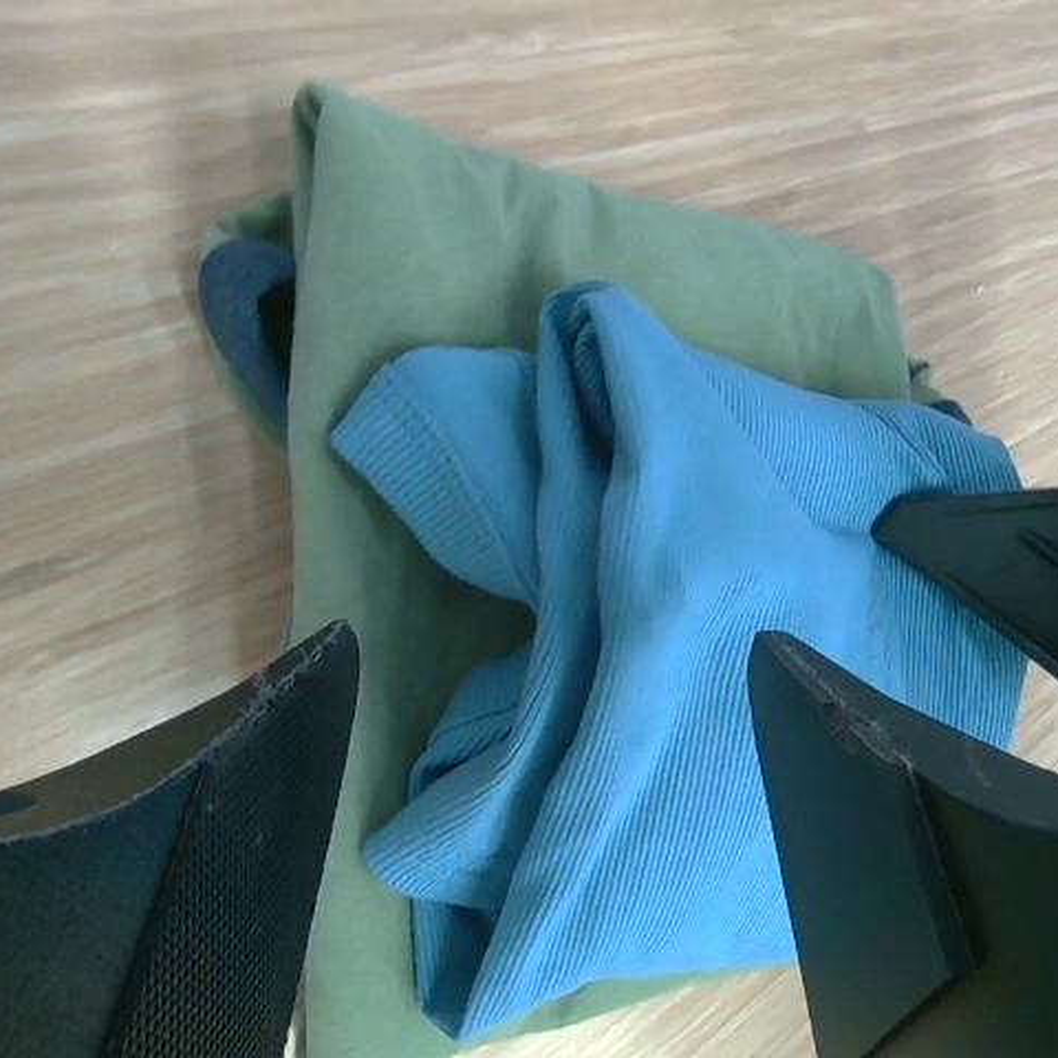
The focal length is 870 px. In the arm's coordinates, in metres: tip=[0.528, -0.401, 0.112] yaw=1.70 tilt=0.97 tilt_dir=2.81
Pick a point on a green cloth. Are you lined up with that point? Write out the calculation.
Green cloth: pixel (428, 241)
Where the gripper would land if lowered vertically: (440, 607)
Gap right in the picture ~ -0.004 m
Gap up in the picture ~ 0.079 m
Picture right, in the arm's axes = (cos(yaw), sin(yaw)) = (cos(1.70), sin(1.70)) = (-0.129, 0.992)
Picture up, in the arm's axes = (-sin(yaw), cos(yaw)) = (-0.992, -0.129)
Move = gap right * picture right + gap up * picture up = -0.004 * (-0.129, 0.992) + 0.079 * (-0.992, -0.129) = (-0.078, -0.014) m
New position = tip + move = (0.528, -0.401) + (-0.078, -0.014) = (0.450, -0.415) m
Distance to move = sqrt((-0.078)**2 + (-0.014)**2) = 0.079 m
Lined up (within 0.02 m)? 0.079 >= 0.02, so no
